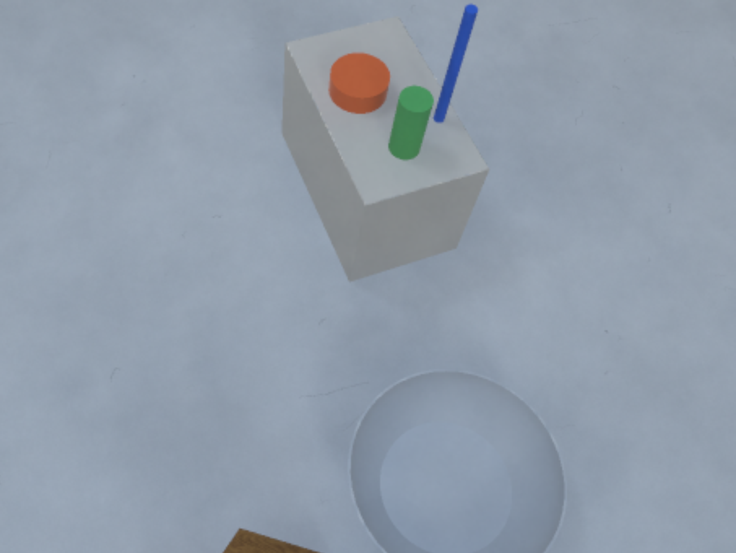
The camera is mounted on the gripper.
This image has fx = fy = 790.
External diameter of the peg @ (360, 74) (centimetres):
3 cm
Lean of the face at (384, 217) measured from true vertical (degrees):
0°
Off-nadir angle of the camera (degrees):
30°
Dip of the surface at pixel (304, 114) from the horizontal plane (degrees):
90°
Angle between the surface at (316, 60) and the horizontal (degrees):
0°
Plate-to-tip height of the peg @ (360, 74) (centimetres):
1 cm
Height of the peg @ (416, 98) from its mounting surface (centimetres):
3 cm
